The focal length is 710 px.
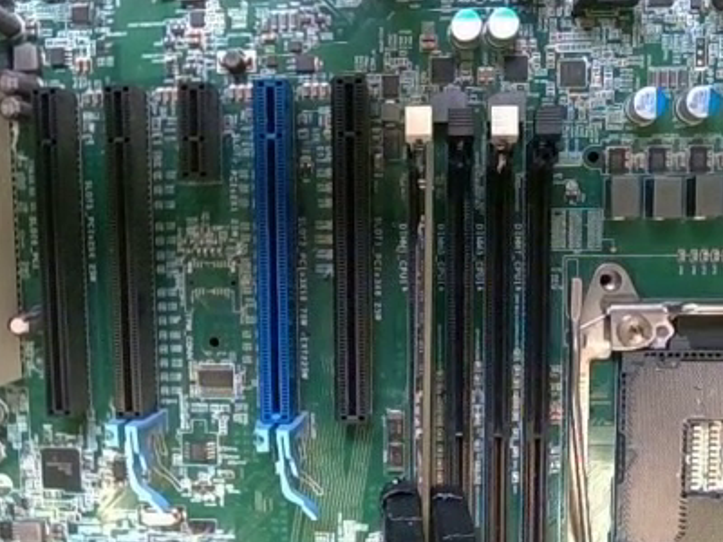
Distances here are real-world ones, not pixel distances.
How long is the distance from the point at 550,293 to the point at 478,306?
19 millimetres

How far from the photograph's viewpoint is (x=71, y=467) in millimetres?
204

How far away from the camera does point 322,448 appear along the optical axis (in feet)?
0.645

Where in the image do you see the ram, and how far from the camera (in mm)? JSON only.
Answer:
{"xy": [425, 329], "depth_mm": 186}

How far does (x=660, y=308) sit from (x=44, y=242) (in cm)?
16.6

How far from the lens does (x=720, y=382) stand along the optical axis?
0.603 ft

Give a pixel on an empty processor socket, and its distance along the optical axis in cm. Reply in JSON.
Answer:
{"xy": [716, 434], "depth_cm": 18.5}

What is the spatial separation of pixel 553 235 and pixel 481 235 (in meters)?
0.019

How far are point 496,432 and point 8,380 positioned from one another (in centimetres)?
13.5

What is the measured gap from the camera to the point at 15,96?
192 mm

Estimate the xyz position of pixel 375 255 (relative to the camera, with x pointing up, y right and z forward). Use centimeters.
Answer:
(0.4, 0.4, 19.2)

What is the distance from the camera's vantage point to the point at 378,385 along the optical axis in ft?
0.637

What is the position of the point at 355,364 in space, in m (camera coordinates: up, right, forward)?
(-0.025, -0.002, 0.190)

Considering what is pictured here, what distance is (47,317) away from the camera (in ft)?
0.642

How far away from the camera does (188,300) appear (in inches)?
7.81

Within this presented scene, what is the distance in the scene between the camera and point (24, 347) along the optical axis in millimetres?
202
